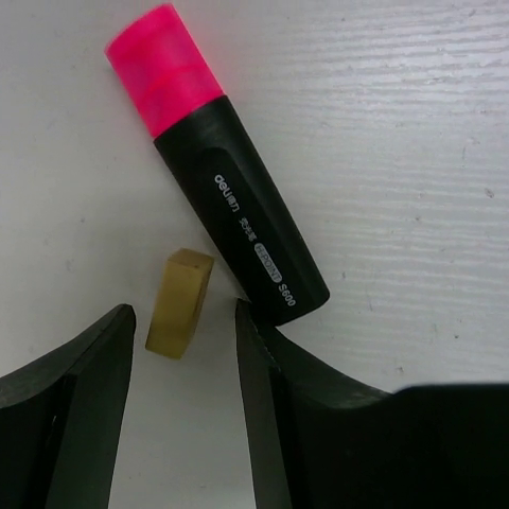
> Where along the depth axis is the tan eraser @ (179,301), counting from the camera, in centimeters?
13.2 cm, roughly.
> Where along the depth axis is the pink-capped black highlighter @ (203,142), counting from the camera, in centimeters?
12.7 cm, roughly.
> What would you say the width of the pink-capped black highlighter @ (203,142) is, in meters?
Something like 0.026 m.
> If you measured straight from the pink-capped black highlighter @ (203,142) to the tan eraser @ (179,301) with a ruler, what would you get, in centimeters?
5.0 cm or so.
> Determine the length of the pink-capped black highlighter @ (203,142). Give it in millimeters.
104 mm.
